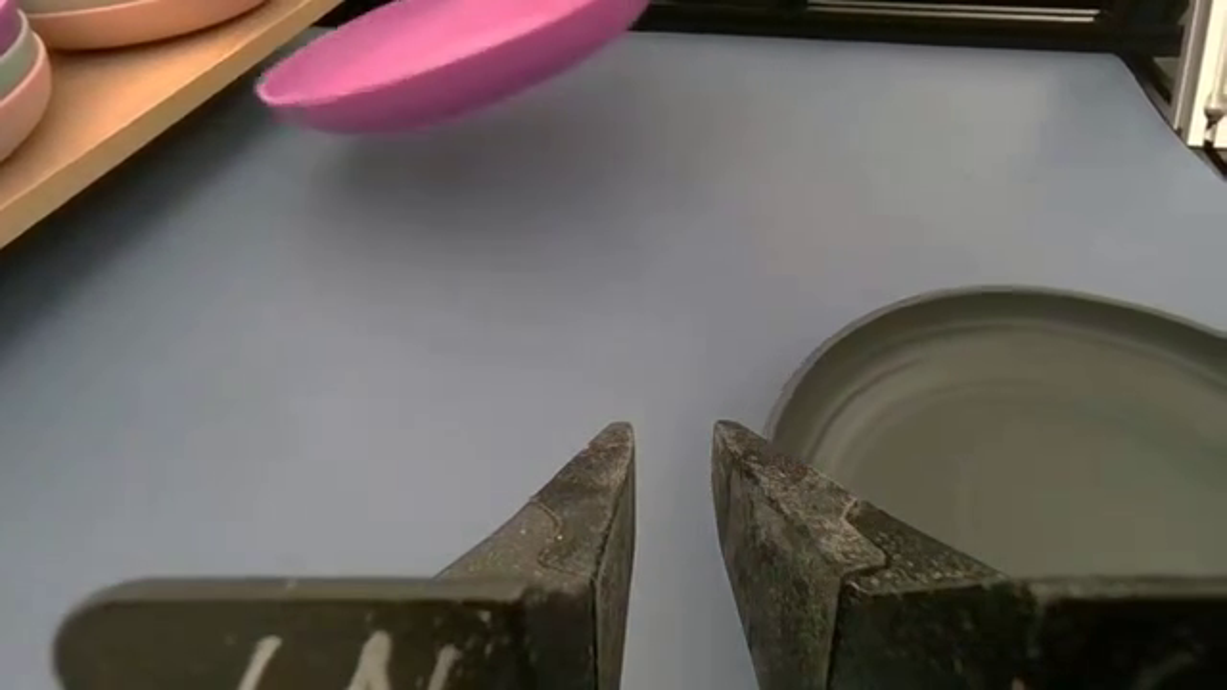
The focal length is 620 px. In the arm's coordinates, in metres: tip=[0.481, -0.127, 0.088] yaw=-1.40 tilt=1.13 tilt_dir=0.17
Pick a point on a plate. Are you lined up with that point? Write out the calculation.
Plate: pixel (451, 60)
Where the gripper would land if it went straight down: (655, 648)
Error right in the image ≈ -0.073 m
Error up in the image ≈ 0.179 m
Image right, in the arm's axes = (cos(yaw), sin(yaw)) = (cos(-1.40), sin(-1.40)) = (0.170, -0.985)
Image up, in the arm's axes = (-sin(yaw), cos(yaw)) = (0.985, 0.170)
Move = error right × image right + error up × image up = -0.073 × (0.170, -0.985) + 0.179 × (0.985, 0.170) = (0.164, 0.102) m
Target = tip + move = (0.481, -0.127) + (0.164, 0.102) = (0.645, -0.025) m
Distance to move = √(0.164² + 0.102²) = 0.193 m
Lined up (within 0.02 m)? 0.193 ≥ 0.02, so no
